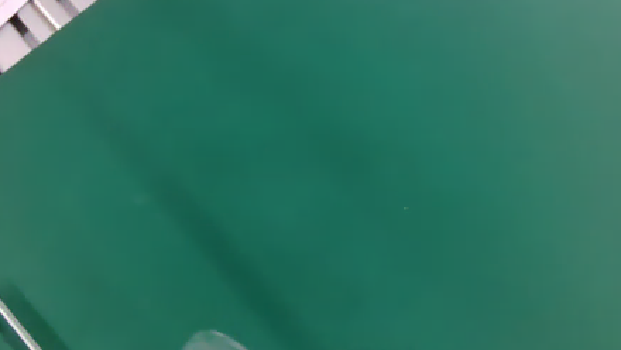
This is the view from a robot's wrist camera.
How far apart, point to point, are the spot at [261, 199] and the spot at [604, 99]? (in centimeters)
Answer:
It's about 25.9 centimeters.
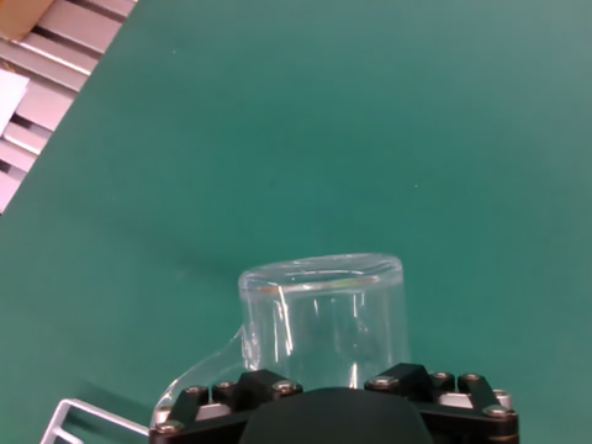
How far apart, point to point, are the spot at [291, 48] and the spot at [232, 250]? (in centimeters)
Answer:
It's about 17.8 centimeters.
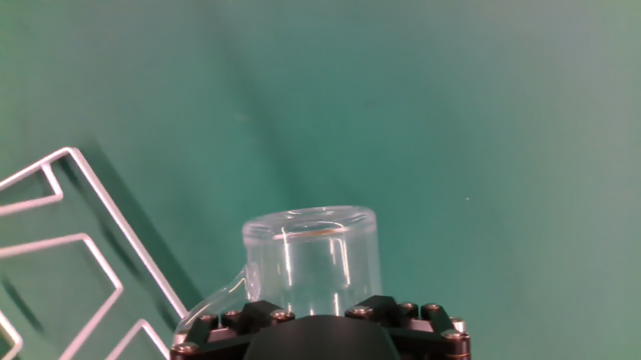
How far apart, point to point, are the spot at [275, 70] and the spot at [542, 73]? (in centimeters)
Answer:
It's about 21.9 centimeters.
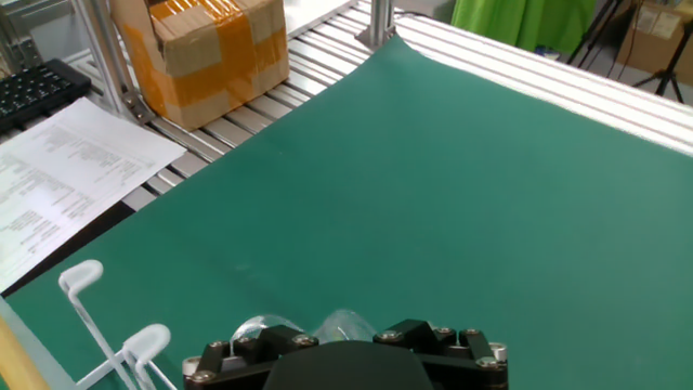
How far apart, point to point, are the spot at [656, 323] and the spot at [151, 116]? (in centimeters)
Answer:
It's about 67.9 centimeters.
